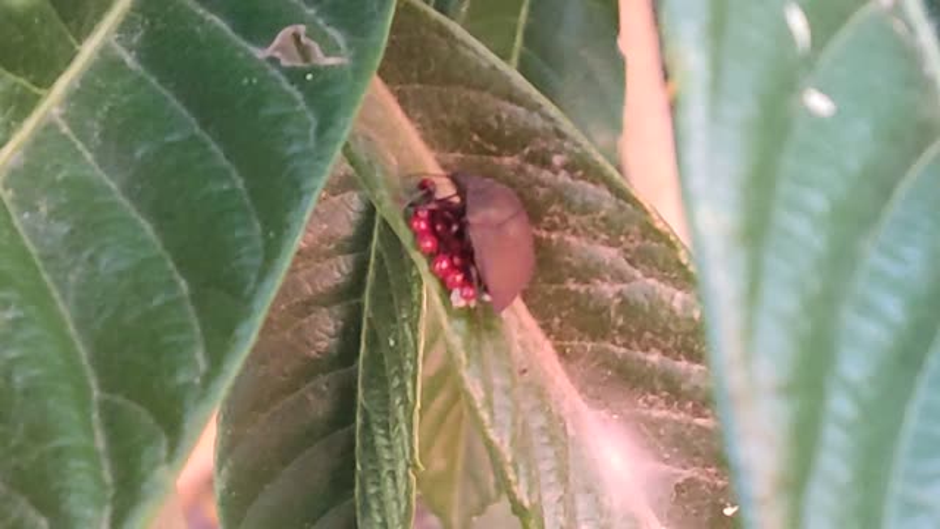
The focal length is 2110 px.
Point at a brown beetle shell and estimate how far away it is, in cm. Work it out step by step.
Pixel: (498, 237)
Endpoints: (481, 177), (514, 299)
Apparent size = √((514 - 481)² + (299 - 177)²) = 126 px
Real size ≈ 1.2 cm
Depth = focal length × real size / apparent size = 2110 × 1.2 / 126 = 20.1 cm
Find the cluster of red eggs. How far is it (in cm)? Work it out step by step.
Pixel: (445, 243)
Endpoints: (420, 181), (470, 304)
Apparent size = √((470 - 420)² + (304 - 181)²) = 133 px
Real size ≈ 1.2 cm
Depth = focal length × real size / apparent size = 2110 × 1.2 / 133 = 19.0 cm
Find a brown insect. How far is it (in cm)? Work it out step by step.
Pixel: (476, 240)
Endpoints: (431, 180), (516, 297)
Apparent size = √((516 - 431)² + (297 - 180)²) = 145 px
Real size ≈ 1.3 cm
Depth = focal length × real size / apparent size = 2110 × 1.3 / 145 = 18.9 cm
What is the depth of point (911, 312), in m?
0.14
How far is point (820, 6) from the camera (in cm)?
13.9
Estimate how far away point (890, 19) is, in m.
0.14
